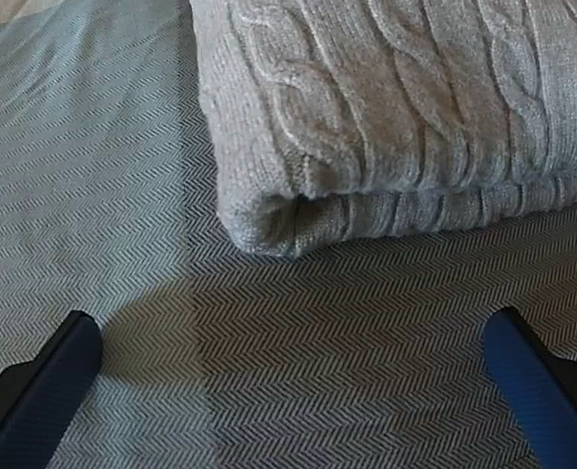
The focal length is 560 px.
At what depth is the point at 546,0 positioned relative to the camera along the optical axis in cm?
12.1

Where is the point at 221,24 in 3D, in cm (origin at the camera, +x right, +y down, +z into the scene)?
(-1.6, -5.1, 12.1)

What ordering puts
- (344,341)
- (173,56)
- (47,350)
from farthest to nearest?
1. (173,56)
2. (344,341)
3. (47,350)

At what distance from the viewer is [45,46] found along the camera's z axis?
187mm

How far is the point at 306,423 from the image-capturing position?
11.8cm

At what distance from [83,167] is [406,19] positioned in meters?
0.10

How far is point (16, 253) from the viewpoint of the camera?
140 millimetres

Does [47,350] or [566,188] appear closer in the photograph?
[47,350]

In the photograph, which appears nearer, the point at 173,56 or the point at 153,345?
the point at 153,345

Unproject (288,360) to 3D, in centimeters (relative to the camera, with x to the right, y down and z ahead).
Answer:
(0.0, 3.0, 12.7)

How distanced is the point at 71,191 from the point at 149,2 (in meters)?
0.09

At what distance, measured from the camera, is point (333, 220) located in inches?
4.87

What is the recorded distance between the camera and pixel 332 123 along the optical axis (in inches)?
4.11

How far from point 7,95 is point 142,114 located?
2.32 inches

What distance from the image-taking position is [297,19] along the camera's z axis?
0.11m

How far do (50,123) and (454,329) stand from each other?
0.14 meters

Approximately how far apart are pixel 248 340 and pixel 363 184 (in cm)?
4.9

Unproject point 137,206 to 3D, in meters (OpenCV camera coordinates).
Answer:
(-0.043, -0.008, 0.148)

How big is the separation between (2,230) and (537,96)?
15.3 cm

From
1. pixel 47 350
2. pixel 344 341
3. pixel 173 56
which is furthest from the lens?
pixel 173 56

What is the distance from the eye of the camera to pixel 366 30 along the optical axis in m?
0.11

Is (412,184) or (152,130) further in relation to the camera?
(152,130)

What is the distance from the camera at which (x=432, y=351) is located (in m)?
0.13
